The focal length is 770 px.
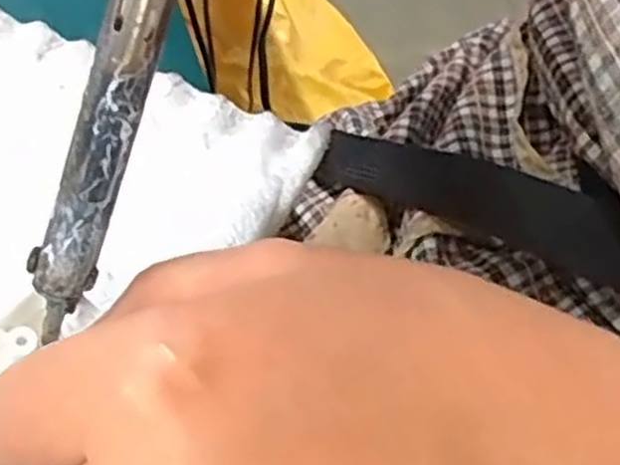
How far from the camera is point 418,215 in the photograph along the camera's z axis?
0.303 m

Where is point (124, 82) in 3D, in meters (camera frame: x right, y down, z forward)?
(-0.038, -0.030, 0.152)

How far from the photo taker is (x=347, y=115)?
0.404 m

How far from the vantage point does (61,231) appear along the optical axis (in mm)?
165

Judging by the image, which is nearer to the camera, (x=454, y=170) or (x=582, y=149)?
(x=582, y=149)

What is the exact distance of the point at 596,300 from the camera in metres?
0.271

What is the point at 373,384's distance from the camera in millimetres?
124

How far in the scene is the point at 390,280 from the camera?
143mm

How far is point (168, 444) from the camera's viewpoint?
0.113 metres

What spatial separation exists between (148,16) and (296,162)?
12.1cm

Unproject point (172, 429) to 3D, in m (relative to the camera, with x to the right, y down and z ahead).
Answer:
(-0.020, 0.028, 0.113)

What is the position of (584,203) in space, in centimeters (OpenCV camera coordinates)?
(8.8, -1.0, 25.8)

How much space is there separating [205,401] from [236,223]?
0.120 meters

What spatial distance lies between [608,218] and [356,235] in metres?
0.111

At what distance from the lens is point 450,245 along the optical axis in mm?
301

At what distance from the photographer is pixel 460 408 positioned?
0.410 ft

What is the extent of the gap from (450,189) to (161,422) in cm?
19.7

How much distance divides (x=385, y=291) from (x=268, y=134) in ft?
0.472

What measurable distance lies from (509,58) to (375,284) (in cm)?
22.6
